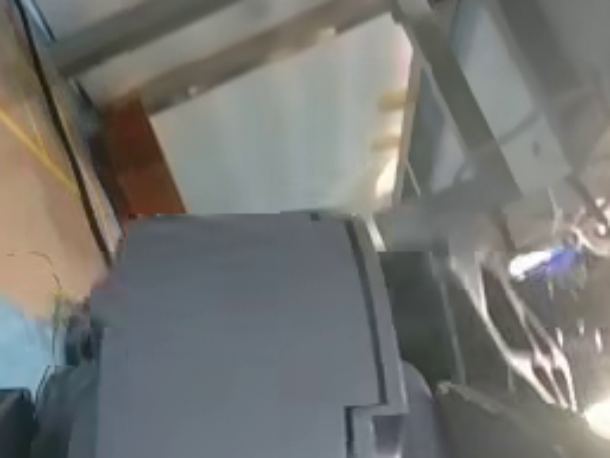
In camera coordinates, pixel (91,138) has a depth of 0.91 meters.
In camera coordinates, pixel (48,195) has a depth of 0.64 meters.
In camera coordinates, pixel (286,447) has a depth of 0.09 meters.
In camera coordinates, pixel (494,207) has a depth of 0.98 meters.
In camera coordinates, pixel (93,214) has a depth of 0.78 meters.
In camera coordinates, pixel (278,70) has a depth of 1.11 meters.
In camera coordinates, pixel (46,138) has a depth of 0.72 meters.
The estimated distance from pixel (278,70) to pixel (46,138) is 0.44 meters.
